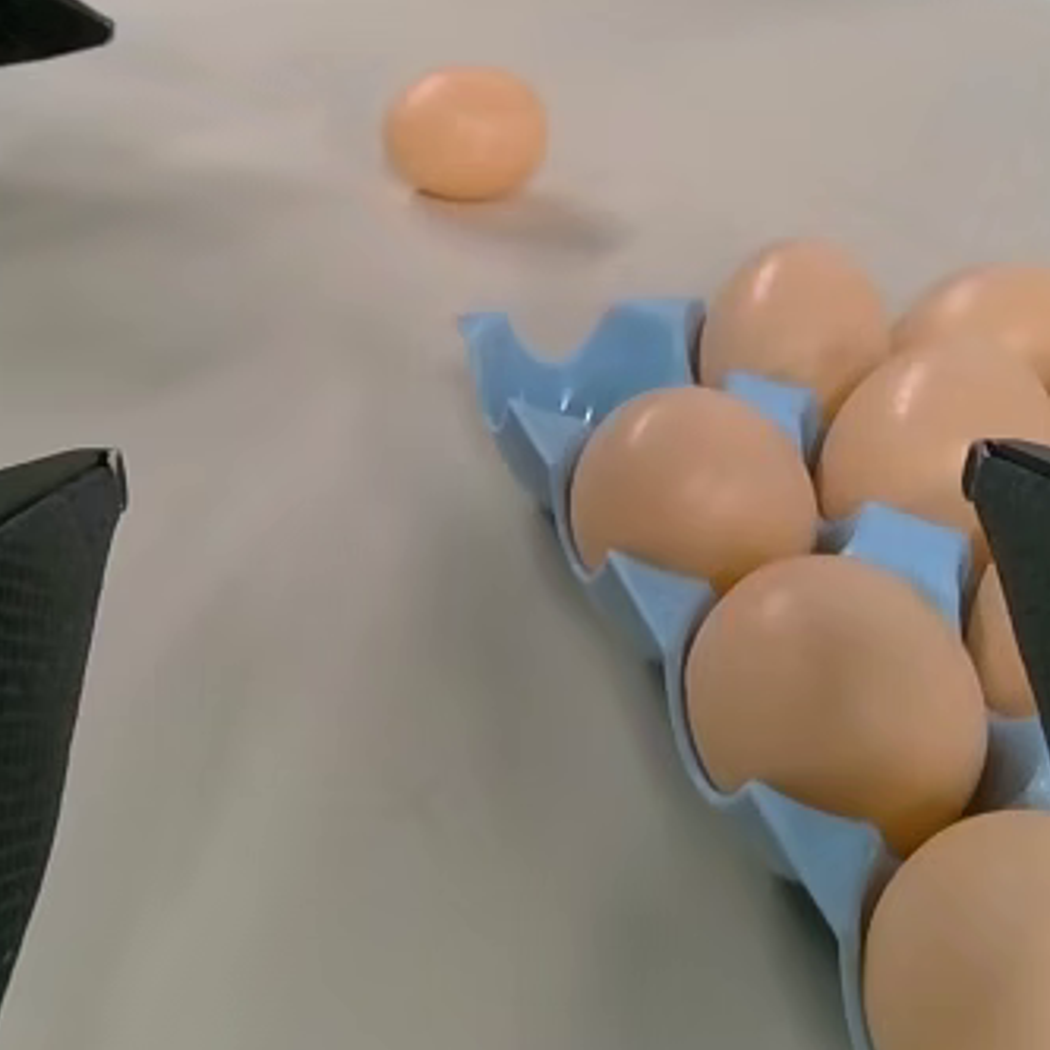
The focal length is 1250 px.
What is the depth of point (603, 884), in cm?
18.4
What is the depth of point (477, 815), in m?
0.192
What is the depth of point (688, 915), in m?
0.181
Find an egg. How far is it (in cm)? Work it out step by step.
Position in the image: (834, 695)
Edge pixels: (696, 641), (985, 743)
Size in the image = sqrt((985 - 696)**2 + (743 - 641)**2) = 306 px
Real size ~ 4.2 cm
Distance from the camera = focal length * real size / size in the image = 1250 * 4.2 / 306 = 17.2 cm
